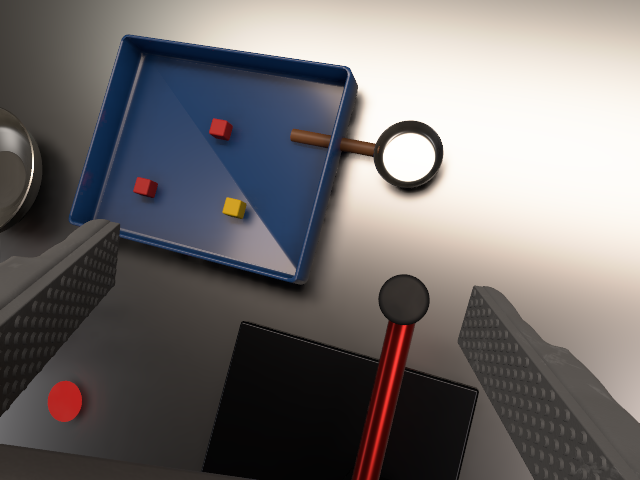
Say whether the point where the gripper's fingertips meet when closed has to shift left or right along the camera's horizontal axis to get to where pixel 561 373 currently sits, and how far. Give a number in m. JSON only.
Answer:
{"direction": "right", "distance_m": 0.072}

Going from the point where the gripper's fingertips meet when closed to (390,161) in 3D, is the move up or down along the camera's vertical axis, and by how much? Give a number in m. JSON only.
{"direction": "up", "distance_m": 0.095}

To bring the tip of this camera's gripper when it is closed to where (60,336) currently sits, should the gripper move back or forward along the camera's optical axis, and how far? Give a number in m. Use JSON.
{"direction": "back", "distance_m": 0.052}

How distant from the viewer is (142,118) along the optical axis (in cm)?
65.0

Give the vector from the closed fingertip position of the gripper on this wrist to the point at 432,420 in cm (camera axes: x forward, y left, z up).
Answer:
(30.8, -11.1, -14.8)

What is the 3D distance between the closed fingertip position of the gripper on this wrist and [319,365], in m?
0.36

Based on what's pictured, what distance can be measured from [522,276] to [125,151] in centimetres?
45.1

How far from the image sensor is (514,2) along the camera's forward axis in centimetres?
56.5

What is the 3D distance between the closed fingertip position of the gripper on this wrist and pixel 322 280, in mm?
368

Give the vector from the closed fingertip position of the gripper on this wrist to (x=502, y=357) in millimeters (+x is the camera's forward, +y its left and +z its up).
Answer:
(-35, -65, -19)

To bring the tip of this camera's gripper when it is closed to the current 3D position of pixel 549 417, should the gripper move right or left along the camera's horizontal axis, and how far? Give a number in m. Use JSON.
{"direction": "right", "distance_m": 0.066}

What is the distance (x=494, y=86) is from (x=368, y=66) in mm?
130

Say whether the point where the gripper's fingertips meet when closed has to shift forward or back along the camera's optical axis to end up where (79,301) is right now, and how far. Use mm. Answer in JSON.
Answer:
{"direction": "back", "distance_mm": 41}

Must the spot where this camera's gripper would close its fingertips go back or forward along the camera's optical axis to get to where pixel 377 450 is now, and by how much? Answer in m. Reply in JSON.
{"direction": "forward", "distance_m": 0.209}

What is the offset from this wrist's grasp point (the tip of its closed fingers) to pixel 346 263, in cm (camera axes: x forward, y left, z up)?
(36.3, -3.6, -0.7)

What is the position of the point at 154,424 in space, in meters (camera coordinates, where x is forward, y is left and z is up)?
(0.598, 0.175, -0.195)

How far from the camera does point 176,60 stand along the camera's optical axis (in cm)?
65.0

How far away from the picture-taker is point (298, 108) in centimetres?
60.3

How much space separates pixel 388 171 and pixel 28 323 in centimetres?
46.3

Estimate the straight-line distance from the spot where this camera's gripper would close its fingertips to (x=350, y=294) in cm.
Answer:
36.2
